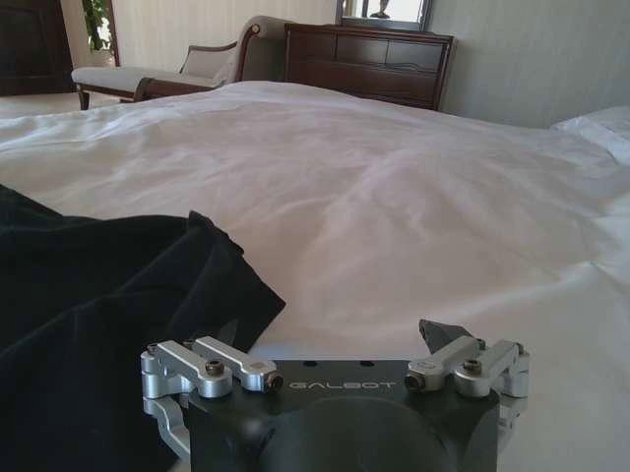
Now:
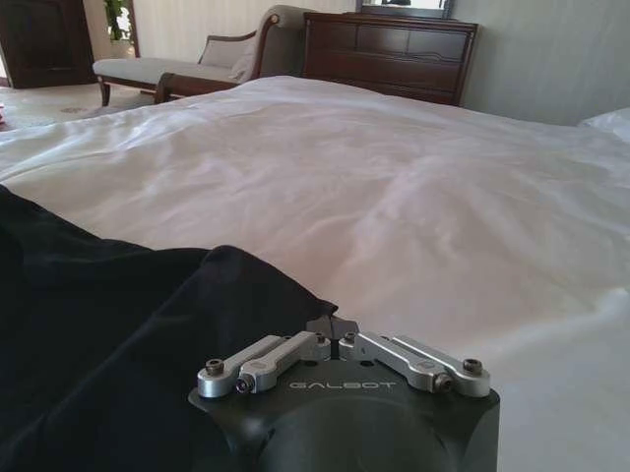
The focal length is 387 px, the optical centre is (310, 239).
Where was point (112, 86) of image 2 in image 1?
[91, 94]
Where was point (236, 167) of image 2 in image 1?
[210, 156]
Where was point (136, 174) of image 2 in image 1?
[106, 161]
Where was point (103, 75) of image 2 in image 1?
[82, 83]
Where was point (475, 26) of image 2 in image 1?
[451, 38]
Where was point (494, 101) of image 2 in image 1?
[471, 111]
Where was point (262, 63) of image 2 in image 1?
[243, 71]
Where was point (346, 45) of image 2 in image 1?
[326, 55]
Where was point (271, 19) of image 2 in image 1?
[251, 29]
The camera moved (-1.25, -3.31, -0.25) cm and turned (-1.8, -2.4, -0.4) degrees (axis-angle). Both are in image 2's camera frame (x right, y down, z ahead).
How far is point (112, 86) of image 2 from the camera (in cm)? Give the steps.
Match in image 1: (91, 94)
Lens distortion: small
Corrected for the turn = (91, 94) rotated by (1.8, 2.4, 0.4) degrees = (110, 82)
Disparity in y = 82 − 86 = -4 px, too small to triangulate
Depth by eye ≈ 369.9 cm
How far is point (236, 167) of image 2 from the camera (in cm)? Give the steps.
Match in image 1: (210, 156)
Lens distortion: small
Corrected for the turn = (210, 156) rotated by (1.8, 2.4, 0.4) degrees = (227, 143)
Disparity in y = 143 − 167 = -24 px
Pixels from centre = 143 − 239 = -96 px
Depth = (focal length × move down − pixels from centre × move ahead) ÷ disparity = (387 × (-3.31) − (-96) × (-0.25)) ÷ (-24) = (-1280.97 − 24) ÷ (-24) = -1304.97 ÷ (-24) = 54.4 cm
